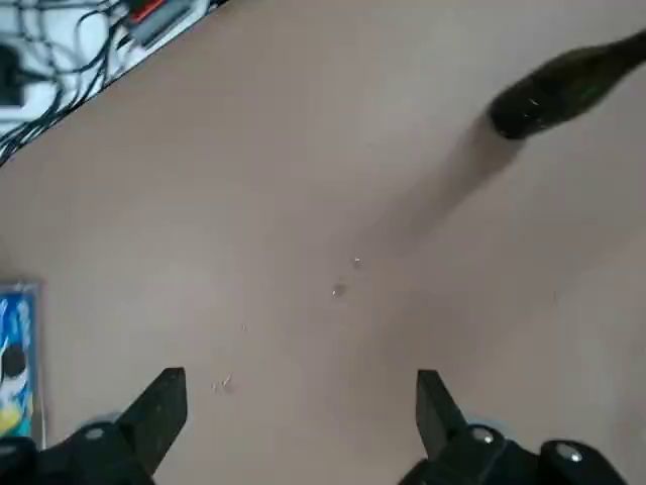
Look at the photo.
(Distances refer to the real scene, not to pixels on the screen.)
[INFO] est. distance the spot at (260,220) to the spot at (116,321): 26cm.
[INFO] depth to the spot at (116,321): 57cm.
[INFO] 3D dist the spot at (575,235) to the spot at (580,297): 11cm.
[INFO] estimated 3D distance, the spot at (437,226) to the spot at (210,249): 36cm.
